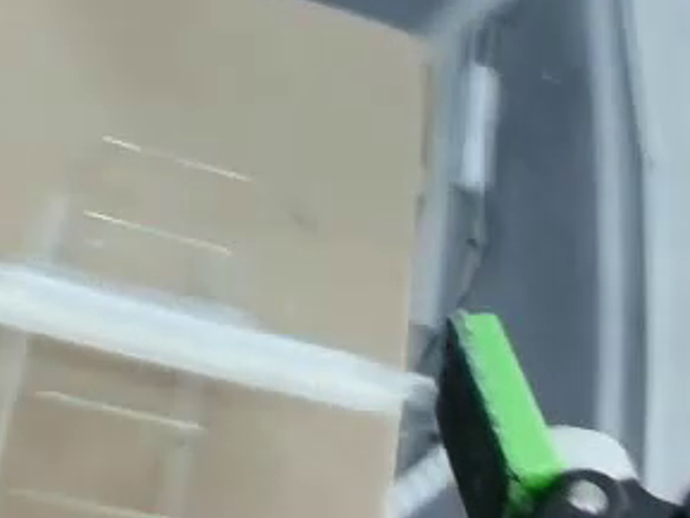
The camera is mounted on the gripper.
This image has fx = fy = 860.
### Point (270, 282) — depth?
46.3 cm

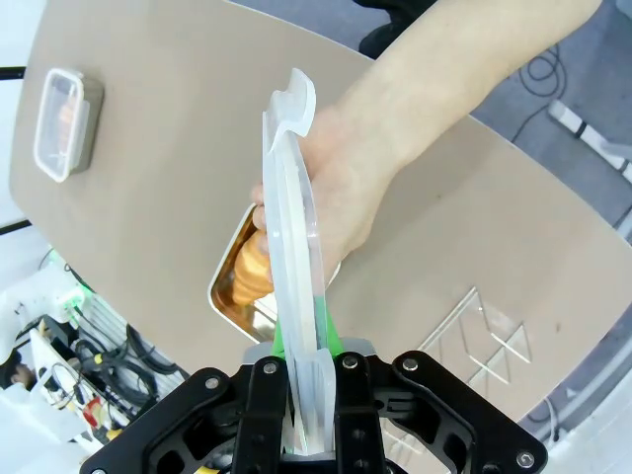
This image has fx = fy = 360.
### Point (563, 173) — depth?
105.6 cm

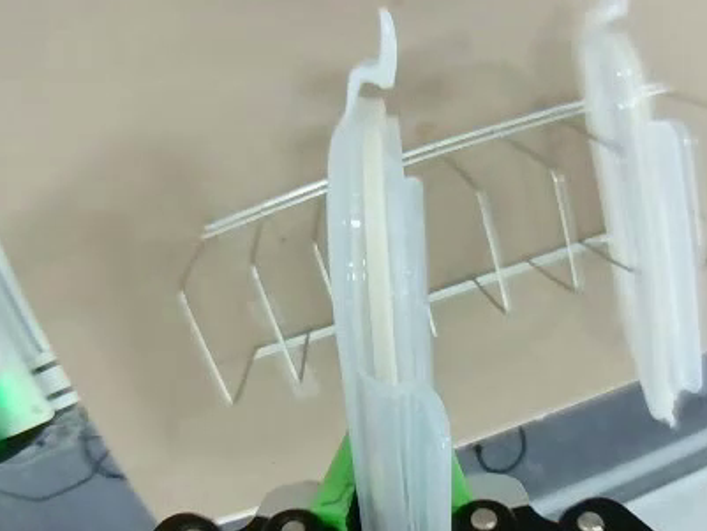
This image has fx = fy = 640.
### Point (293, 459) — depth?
44.8 cm

